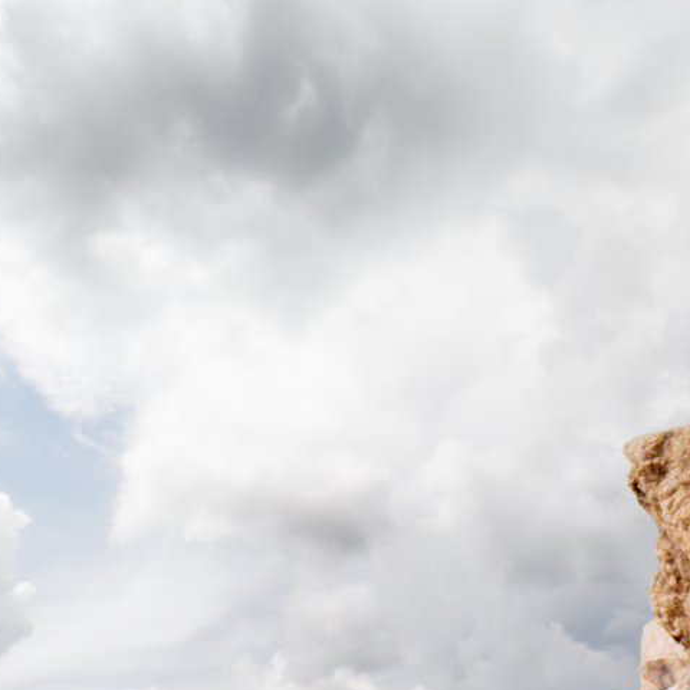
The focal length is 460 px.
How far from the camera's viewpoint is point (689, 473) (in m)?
35.5

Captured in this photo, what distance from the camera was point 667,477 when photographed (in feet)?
121

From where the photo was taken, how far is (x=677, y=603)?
29847 mm

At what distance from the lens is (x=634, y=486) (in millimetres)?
39593

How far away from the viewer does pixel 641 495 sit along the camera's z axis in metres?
39.1

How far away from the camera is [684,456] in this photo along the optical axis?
3663 centimetres

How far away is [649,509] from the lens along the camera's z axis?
38.5 m
